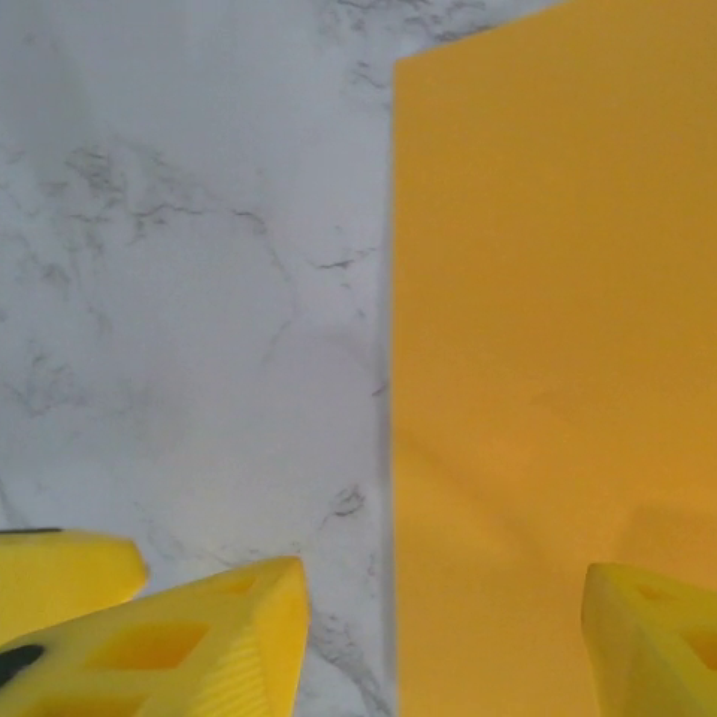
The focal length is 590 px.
<question>How much up-down offset separates the paper at (604, 157) from the TCP's approach line in the tool frame? Measure in cm. Return JSON. Positive means down.</question>
<answer>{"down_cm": -5.9}</answer>
<question>Approach-axis distance from fingertips to the paper at (604, 157), please. Measure in cm. Return JSON.</question>
<answer>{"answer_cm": 6.8}</answer>
<question>In order to align with the paper at (604, 157), should the arm translate left or right? Return JSON.</question>
<answer>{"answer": "right"}</answer>
